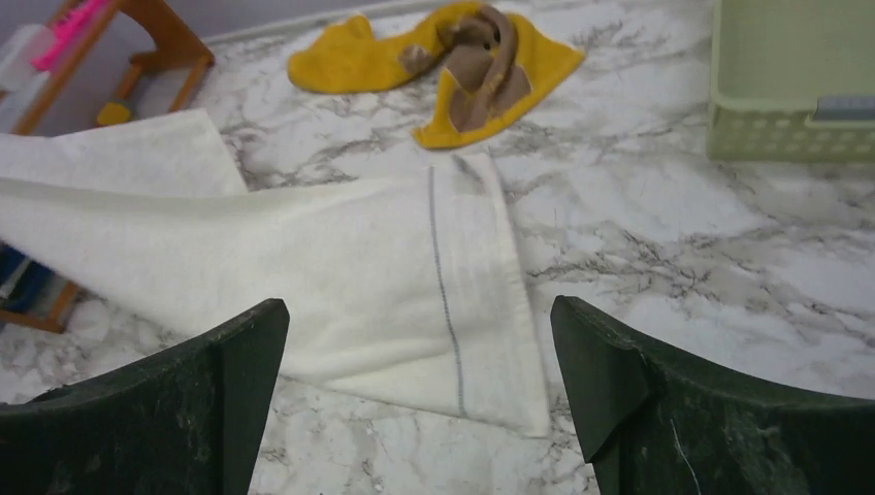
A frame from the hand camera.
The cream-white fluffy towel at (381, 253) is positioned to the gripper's left.
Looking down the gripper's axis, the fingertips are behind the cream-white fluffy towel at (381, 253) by 19.2 cm.
